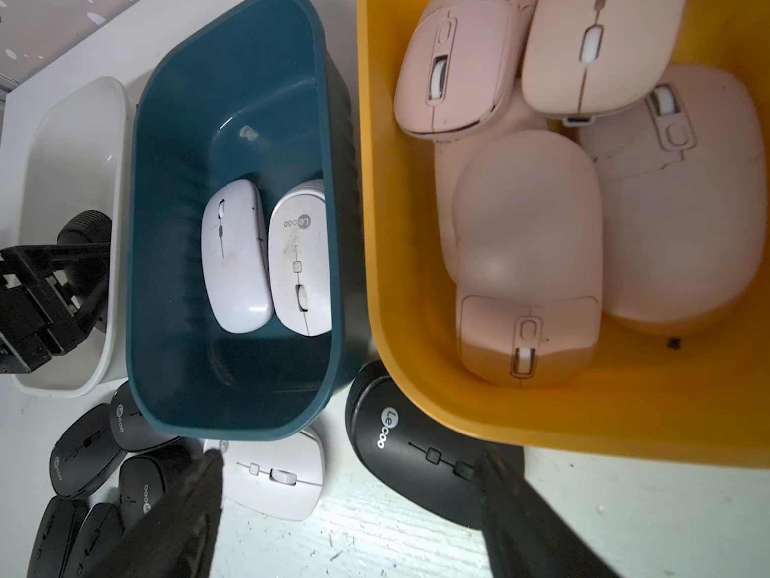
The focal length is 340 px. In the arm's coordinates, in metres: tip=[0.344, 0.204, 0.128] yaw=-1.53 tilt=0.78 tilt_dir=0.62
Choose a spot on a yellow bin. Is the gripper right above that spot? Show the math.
Yellow bin: pixel (601, 419)
Where the gripper would land: (432, 410)
Offset right in the picture ≈ 0.067 m
Offset up in the picture ≈ 0.007 m (measured in the arm's xy plane; from this camera angle, the point appears below the landing spot)
Picture right, in the arm's axes = (cos(yaw), sin(yaw)) = (cos(-1.53), sin(-1.53)) = (0.041, -0.999)
Picture up, in the arm's axes = (-sin(yaw), cos(yaw)) = (0.999, 0.041)
Move = offset right × picture right + offset up × picture up = 0.067 × (0.041, -0.999) + 0.007 × (0.999, 0.041) = (0.010, -0.067) m
Target = tip + move = (0.344, 0.204) + (0.010, -0.067) = (0.354, 0.137) m
Length of the move = √(0.010² + (-0.067)²) = 0.068 m
Lined up (within 0.02 m)? 0.068 ≥ 0.02, so no
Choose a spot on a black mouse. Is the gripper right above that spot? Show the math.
Black mouse: pixel (414, 452)
Where the gripper would land: (432, 410)
Offset right in the picture ≈ -0.010 m
Offset up in the picture ≈ -0.020 m
Picture right, in the arm's axes = (cos(yaw), sin(yaw)) = (cos(-1.53), sin(-1.53)) = (0.041, -0.999)
Picture up, in the arm's axes = (-sin(yaw), cos(yaw)) = (0.999, 0.041)
Move = offset right × picture right + offset up × picture up = -0.010 × (0.041, -0.999) + (-0.020) × (0.999, 0.041) = (-0.020, 0.009) m
Target = tip + move = (0.344, 0.204) + (-0.020, 0.009) = (0.324, 0.213) m
Length of the move = √((-0.020)² + 0.009²) = 0.022 m
Lined up (within 0.02 m)? 0.022 ≥ 0.02, so no
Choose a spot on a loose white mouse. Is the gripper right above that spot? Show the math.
Loose white mouse: pixel (275, 472)
Where the gripper would land: (432, 410)
Offset right in the picture ≈ -0.101 m
Offset up in the picture ≈ -0.045 m
Picture right, in the arm's axes = (cos(yaw), sin(yaw)) = (cos(-1.53), sin(-1.53)) = (0.041, -0.999)
Picture up, in the arm's axes = (-sin(yaw), cos(yaw)) = (0.999, 0.041)
Move = offset right × picture right + offset up × picture up = -0.101 × (0.041, -0.999) + (-0.045) × (0.999, 0.041) = (-0.049, 0.099) m
Target = tip + move = (0.344, 0.204) + (-0.049, 0.099) = (0.295, 0.303) m
Length of the move = √((-0.049)² + 0.099²) = 0.110 m
Lined up (within 0.02 m)? 0.110 ≥ 0.02, so no
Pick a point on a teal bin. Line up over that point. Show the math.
Teal bin: pixel (237, 409)
Where the gripper would land: (432, 410)
Offset right in the picture ≈ -0.119 m
Offset up in the picture ≈ -0.009 m
Picture right, in the arm's axes = (cos(yaw), sin(yaw)) = (cos(-1.53), sin(-1.53)) = (0.041, -0.999)
Picture up, in the arm's axes = (-sin(yaw), cos(yaw)) = (0.999, 0.041)
Move = offset right × picture right + offset up × picture up = -0.119 × (0.041, -0.999) + (-0.009) × (0.999, 0.041) = (-0.014, 0.119) m
Target = tip + move = (0.344, 0.204) + (-0.014, 0.119) = (0.330, 0.323) m
Length of the move = √((-0.014)² + 0.119²) = 0.120 m
Lined up before moving (within 0.02 m)? 0.120 ≥ 0.02, so no
